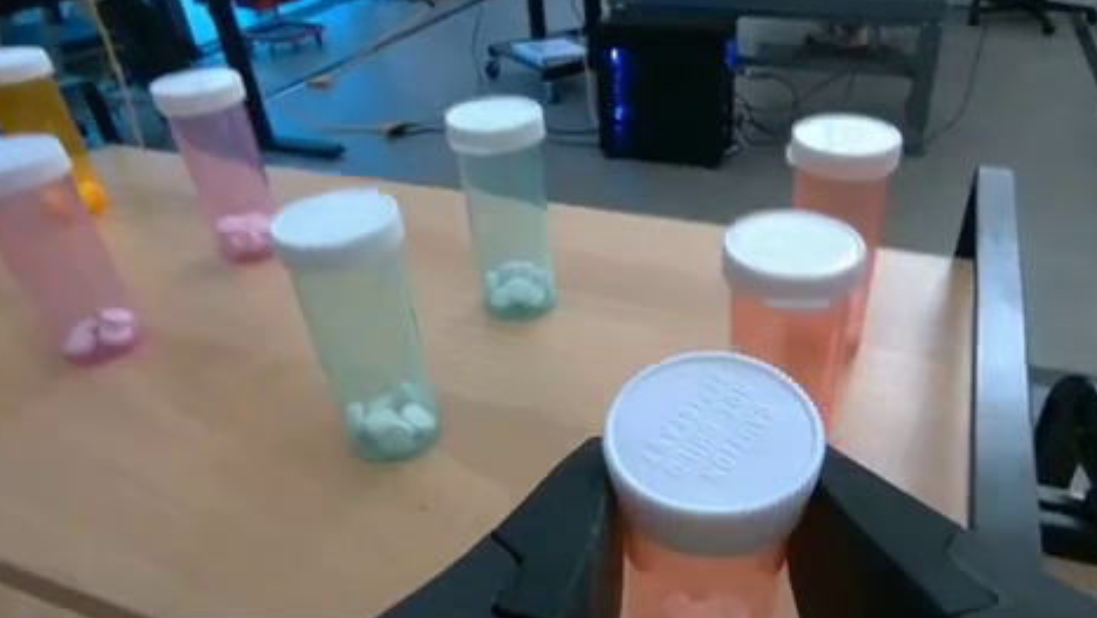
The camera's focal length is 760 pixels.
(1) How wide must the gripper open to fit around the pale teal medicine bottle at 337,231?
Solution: 2.4 cm
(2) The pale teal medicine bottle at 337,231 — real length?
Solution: 6.6 cm
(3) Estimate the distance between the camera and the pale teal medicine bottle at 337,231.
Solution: 15.4 cm
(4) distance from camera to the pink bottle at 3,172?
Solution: 19.0 cm
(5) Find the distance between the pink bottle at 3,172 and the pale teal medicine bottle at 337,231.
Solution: 10.7 cm
